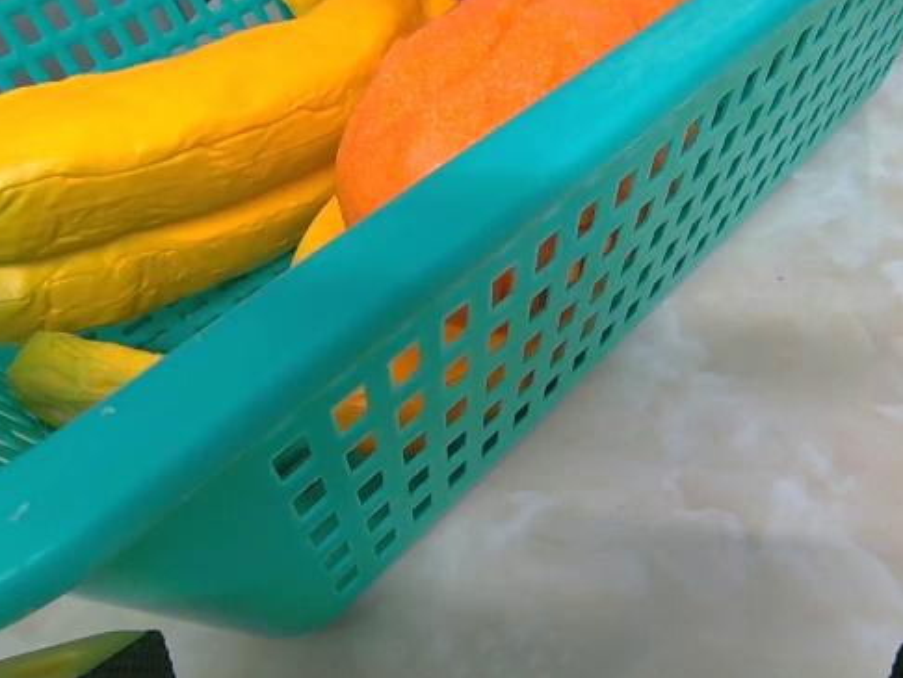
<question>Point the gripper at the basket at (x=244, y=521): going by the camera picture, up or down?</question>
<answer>up</answer>
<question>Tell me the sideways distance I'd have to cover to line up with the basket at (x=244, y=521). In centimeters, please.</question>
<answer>3.6 left</answer>
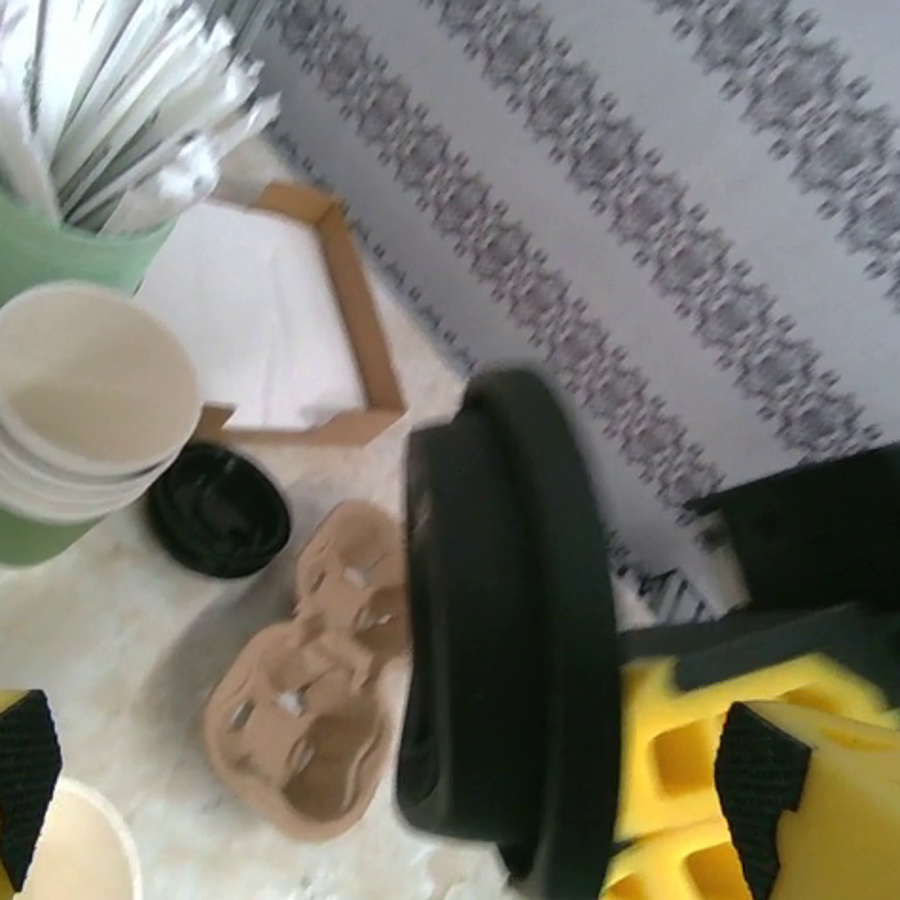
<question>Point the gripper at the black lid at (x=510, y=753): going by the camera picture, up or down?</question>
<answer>down</answer>
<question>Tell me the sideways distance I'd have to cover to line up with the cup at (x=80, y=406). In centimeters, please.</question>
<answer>14.9 left</answer>
